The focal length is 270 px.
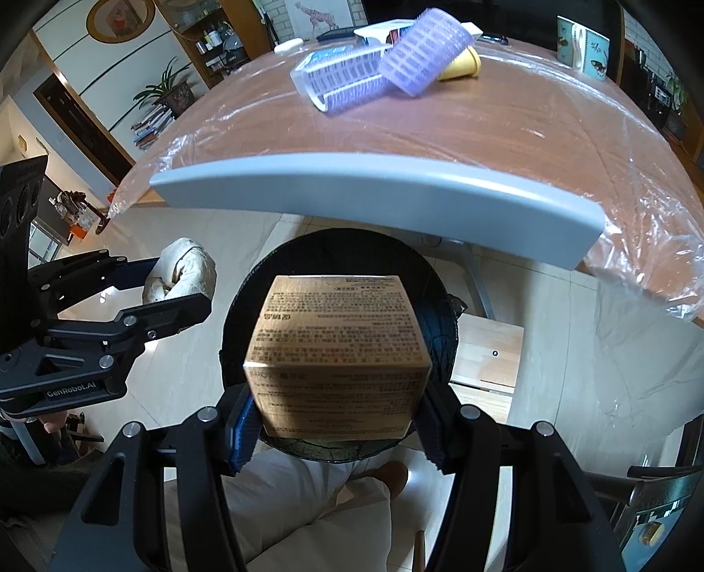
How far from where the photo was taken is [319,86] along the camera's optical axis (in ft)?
0.495

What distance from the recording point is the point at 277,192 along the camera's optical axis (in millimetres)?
137

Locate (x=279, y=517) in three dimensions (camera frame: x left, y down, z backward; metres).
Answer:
(0.083, 0.310, -0.280)

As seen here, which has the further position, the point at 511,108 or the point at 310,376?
the point at 511,108

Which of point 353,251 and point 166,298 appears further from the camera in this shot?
point 353,251

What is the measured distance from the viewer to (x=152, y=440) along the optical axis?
6.3 cm

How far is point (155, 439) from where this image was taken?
64 millimetres

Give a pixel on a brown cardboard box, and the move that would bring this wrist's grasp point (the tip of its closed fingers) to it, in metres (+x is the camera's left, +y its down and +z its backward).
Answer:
(337, 348), offset (0.002, -0.021, 0.047)

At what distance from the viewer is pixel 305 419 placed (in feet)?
0.297

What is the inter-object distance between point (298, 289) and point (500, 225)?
90 mm

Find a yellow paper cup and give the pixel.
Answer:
[462, 64]

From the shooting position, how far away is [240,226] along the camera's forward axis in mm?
1283

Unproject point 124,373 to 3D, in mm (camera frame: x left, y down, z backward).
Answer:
(92, 33, -86)

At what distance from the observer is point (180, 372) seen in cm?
109.3

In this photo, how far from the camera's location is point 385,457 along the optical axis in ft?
2.464

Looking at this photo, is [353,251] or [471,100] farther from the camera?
[353,251]

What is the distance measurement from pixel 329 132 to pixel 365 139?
0.097 ft

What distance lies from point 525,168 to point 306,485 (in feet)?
1.606

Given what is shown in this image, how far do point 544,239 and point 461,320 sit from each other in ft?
1.269
